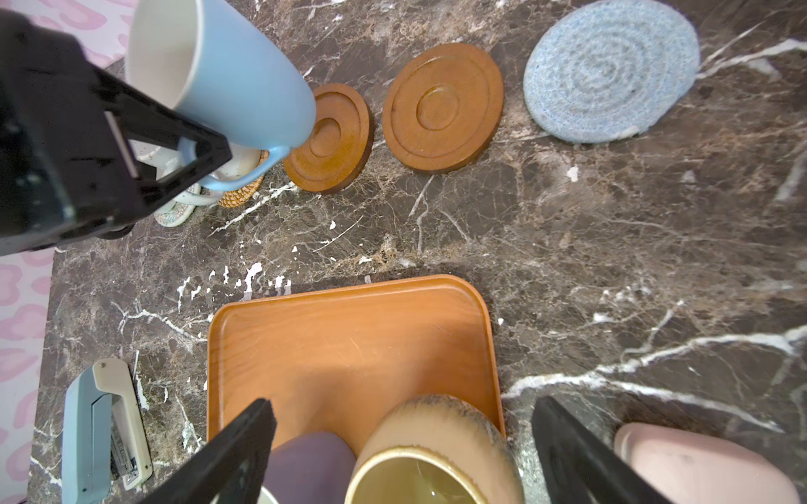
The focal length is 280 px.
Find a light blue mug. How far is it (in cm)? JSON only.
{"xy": [203, 61], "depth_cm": 15.7}
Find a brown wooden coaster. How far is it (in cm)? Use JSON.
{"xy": [444, 103], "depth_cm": 25.3}
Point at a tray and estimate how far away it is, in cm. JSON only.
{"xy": [337, 352], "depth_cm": 26.9}
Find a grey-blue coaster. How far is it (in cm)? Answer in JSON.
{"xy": [612, 65], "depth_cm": 20.7}
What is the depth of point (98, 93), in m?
0.121
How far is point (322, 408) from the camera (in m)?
0.268
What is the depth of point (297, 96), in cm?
21.9
